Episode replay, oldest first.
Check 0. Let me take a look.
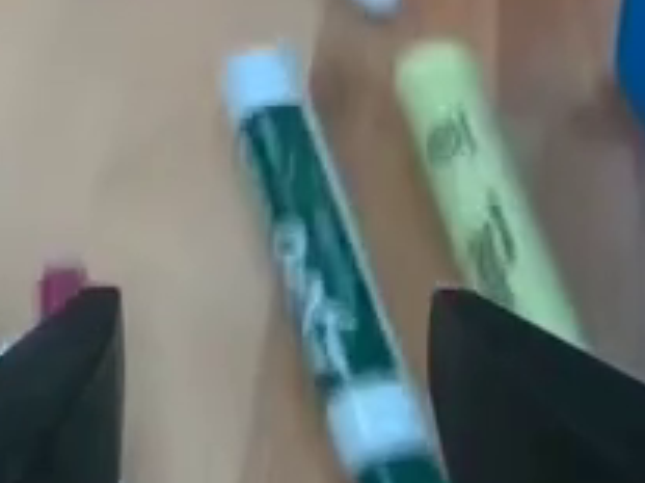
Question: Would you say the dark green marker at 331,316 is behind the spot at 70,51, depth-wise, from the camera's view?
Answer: No.

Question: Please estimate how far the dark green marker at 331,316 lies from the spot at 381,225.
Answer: That's roughly 1.3 in.

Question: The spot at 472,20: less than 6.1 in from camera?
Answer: No.

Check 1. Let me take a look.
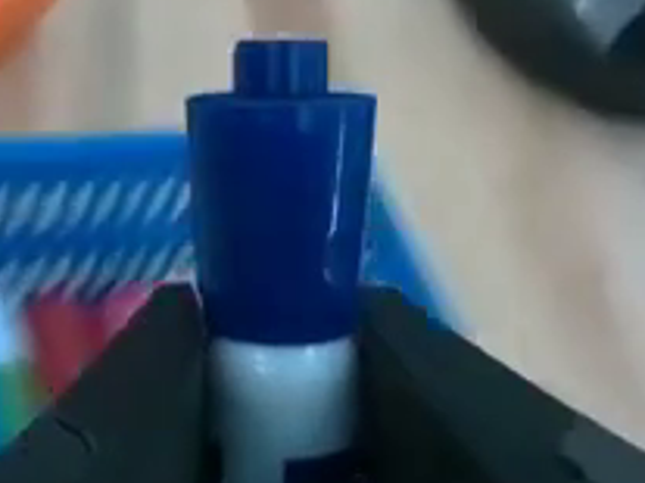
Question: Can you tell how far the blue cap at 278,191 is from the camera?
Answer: Looks like 3.5 in.

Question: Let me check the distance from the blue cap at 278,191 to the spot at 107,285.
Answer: Estimated: 6.8 in.

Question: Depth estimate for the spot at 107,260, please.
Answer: Somewhere near 9.8 in.

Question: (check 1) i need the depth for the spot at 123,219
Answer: Roughly 9.5 in.

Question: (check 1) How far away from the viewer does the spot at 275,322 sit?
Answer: Looks like 3.6 in.

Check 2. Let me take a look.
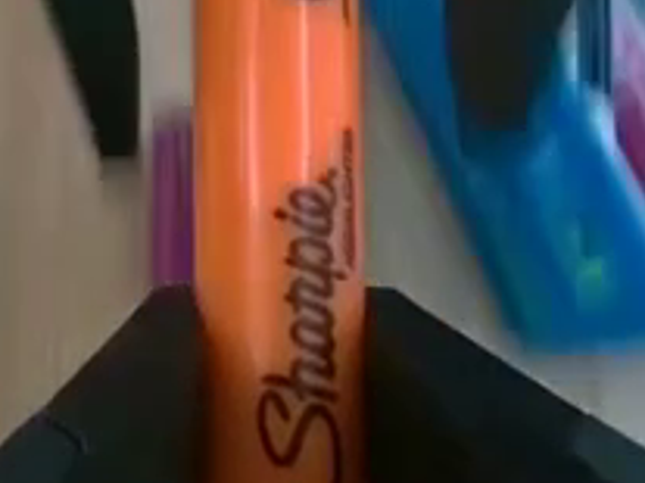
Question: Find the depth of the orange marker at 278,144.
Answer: 3.8 in, roughly.

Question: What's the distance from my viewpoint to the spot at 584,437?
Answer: Close to 3.0 in.

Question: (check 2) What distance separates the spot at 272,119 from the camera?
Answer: Depth: 3.8 in.

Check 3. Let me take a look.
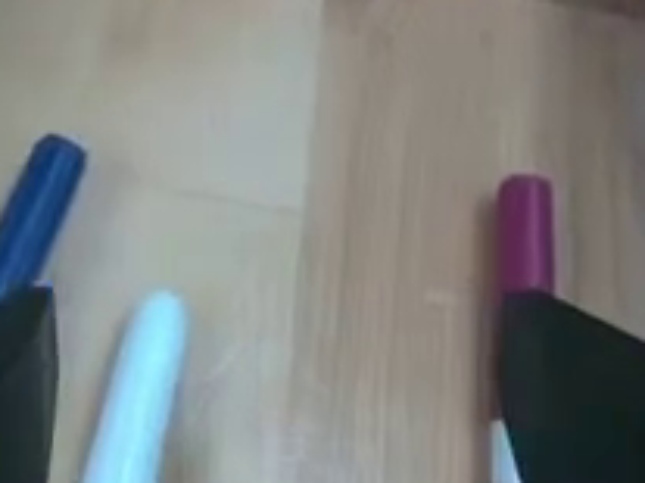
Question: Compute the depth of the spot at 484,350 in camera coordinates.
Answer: Somewhere near 7.8 in.

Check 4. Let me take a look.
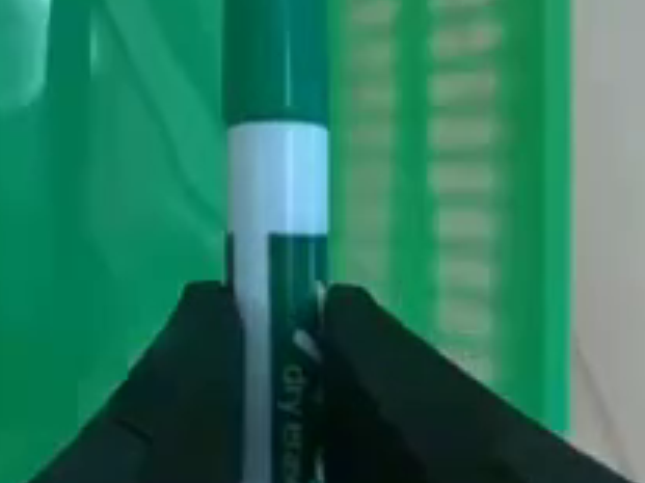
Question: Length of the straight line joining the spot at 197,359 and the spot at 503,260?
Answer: I get 3.1 in.

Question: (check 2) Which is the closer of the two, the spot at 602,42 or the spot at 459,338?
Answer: The spot at 459,338 is closer to the camera.

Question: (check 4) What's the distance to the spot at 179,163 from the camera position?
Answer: About 7.1 in.

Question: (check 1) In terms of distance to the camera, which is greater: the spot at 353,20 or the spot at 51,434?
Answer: The spot at 353,20 is the more distant one.

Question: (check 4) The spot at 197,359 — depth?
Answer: Somewhere near 3.4 in.

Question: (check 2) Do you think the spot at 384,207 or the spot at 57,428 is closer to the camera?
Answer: The closer one is the spot at 57,428.

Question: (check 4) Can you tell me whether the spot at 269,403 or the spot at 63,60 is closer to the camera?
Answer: The spot at 269,403 is in front.

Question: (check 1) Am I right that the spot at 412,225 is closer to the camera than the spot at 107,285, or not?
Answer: No.

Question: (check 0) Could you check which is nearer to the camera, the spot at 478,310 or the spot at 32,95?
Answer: The spot at 478,310 is closer to the camera.

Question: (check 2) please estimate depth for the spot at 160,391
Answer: I'd say 3.1 in.

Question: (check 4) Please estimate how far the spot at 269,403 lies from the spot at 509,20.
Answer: Close to 3.1 in.

